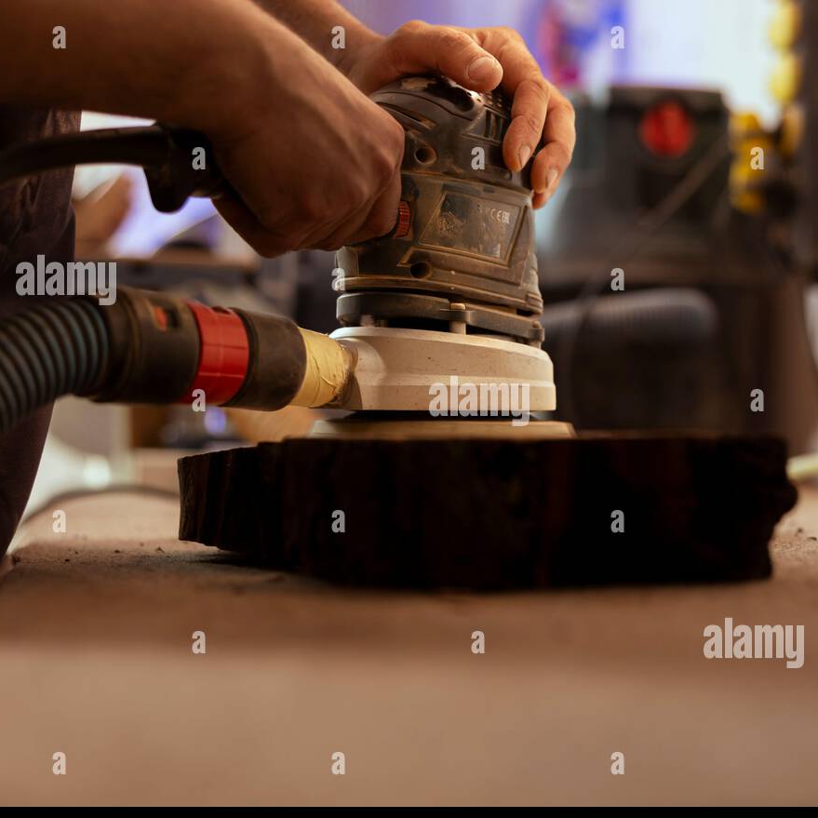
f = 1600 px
[request] Depth reading at the red hose coupling?
[reply] Roughly 0.857 metres.
[request] Could you work out the distance between the live edge wood slab at (498, 510) and the surface at (513, 273)?
[reply] Roughly 0.288 metres.
[request] how far is it the red hose coupling at (220, 354) to the surface at (139, 382)
[reply] Roughly 0.051 metres.
[request] From where this photo was taken, how far away is the live edge wood slab at (498, 510)?
[reply] Roughly 0.800 metres.
[request] Need the farther of the surface at (139, 382) and the surface at (219, 715) from the camera.
[reply] The surface at (139, 382).
[request] Compute the depth of the surface at (589, 562) in camera coordinates.
[reply] Roughly 0.833 metres.
[request] i need the depth for the surface at (513, 273)
[reply] Roughly 1.049 metres.
